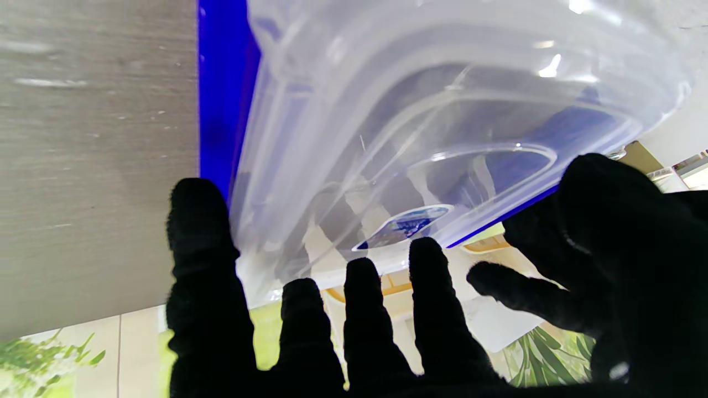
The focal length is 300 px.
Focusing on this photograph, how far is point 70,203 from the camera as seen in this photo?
155mm

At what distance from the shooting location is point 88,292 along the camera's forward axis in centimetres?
27.1

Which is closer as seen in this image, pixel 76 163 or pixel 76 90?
pixel 76 90

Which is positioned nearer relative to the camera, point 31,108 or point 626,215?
point 626,215

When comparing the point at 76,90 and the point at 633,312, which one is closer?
the point at 633,312

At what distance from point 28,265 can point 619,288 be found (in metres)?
0.302

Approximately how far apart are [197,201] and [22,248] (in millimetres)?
185

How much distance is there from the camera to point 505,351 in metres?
0.497

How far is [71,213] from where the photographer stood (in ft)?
0.532

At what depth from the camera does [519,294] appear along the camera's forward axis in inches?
7.34

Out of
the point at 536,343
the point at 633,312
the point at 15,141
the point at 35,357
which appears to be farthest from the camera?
the point at 536,343

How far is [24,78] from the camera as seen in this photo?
0.095m

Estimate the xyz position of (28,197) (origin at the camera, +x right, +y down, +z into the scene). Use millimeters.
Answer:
(-158, 0, 141)

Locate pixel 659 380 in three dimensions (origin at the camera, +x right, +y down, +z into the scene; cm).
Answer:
(4.8, 3.0, 4.8)

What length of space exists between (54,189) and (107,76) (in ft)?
0.265

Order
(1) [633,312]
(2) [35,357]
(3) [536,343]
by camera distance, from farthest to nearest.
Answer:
(3) [536,343], (2) [35,357], (1) [633,312]

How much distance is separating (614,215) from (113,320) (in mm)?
514

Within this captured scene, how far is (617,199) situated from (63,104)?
0.172 meters

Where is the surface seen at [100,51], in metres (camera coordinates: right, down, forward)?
(-0.084, -0.047, 0.096)

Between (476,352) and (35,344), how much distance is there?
51.1 centimetres

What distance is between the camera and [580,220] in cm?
6.8

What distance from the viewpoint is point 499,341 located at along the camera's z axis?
0.506m

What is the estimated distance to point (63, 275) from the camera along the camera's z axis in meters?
0.223
